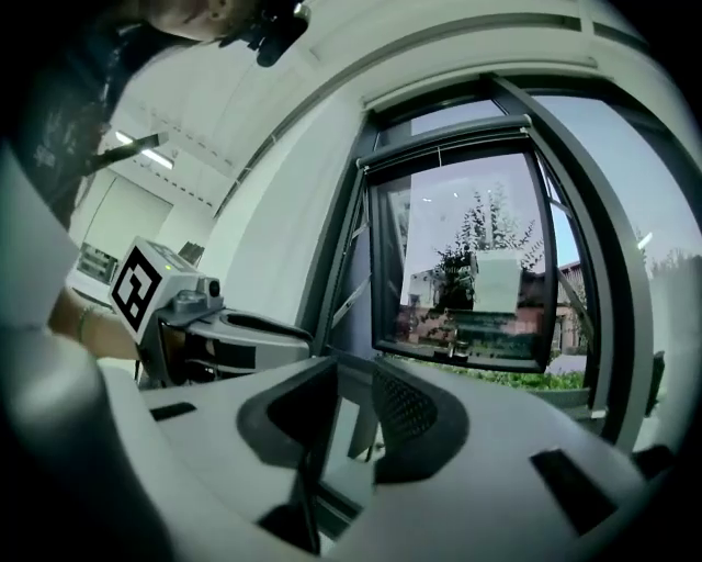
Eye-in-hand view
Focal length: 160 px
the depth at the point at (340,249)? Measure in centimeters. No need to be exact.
The point at (340,249) appears at a camera distance of 55 centimeters.
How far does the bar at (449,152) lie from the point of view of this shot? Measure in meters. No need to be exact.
The z-distance from the camera to the bar at (449,152) is 0.46 meters.
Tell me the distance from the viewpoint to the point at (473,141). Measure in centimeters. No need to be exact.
Seen from the camera, the point at (473,141) lies at a depth of 39 centimeters.
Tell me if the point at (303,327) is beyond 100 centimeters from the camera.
nope
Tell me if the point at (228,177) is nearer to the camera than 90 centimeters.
nope
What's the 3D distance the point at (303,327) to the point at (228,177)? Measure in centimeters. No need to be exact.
The vector from the point at (303,327) to the point at (228,177) has a length of 288 centimeters.
